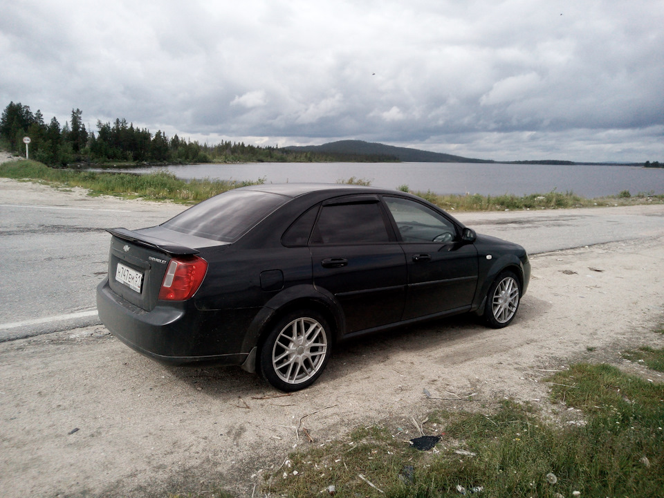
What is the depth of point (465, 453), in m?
2.913
